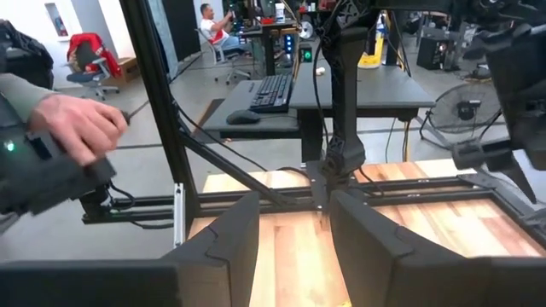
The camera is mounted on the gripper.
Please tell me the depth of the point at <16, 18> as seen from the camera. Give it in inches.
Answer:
163.5 inches
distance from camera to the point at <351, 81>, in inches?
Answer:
21.1 inches
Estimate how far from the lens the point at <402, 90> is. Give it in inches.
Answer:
37.8 inches
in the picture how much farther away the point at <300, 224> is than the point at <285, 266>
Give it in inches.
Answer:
3.7 inches
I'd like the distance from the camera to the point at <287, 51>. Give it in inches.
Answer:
158.0 inches
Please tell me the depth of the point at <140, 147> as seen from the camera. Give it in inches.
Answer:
114.7 inches
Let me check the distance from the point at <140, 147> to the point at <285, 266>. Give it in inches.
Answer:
109.1 inches
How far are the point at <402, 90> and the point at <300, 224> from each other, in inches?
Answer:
25.0 inches
